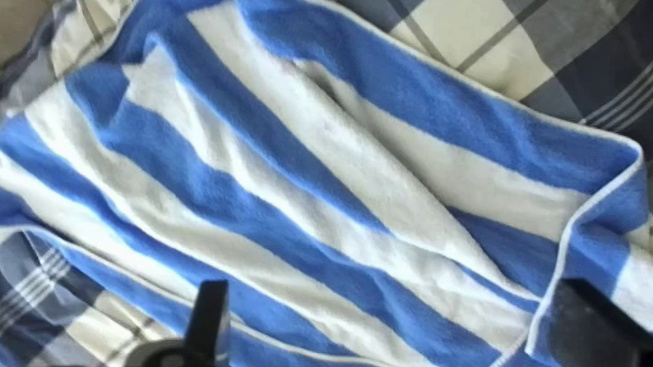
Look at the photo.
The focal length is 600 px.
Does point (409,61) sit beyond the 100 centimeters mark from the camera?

no

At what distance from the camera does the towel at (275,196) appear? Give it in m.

0.672 meters

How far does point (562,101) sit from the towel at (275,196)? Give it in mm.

316 millimeters

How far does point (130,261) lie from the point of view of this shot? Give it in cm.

76.2 centimeters

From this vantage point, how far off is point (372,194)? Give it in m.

0.673 meters

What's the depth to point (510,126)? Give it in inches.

25.6 inches

